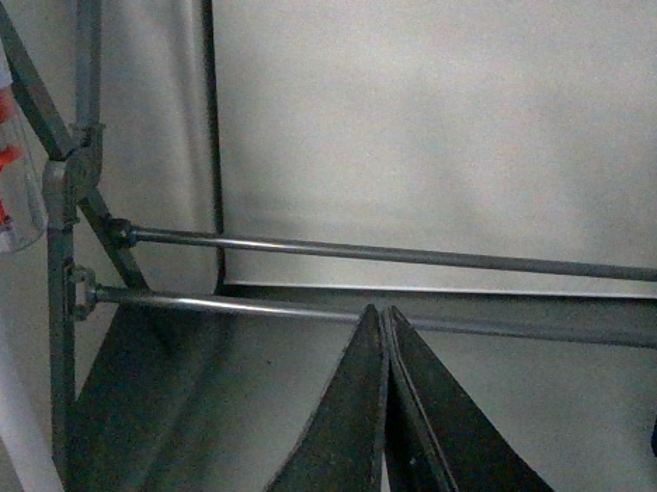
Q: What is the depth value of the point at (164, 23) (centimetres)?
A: About 111.4 cm.
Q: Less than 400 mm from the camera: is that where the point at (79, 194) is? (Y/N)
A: N.
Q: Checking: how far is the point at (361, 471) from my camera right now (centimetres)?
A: About 6.5 cm.
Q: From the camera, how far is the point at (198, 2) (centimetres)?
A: About 111.1 cm.
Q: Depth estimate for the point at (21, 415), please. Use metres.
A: About 0.634 m.
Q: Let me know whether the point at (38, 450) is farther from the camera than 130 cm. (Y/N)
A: N.
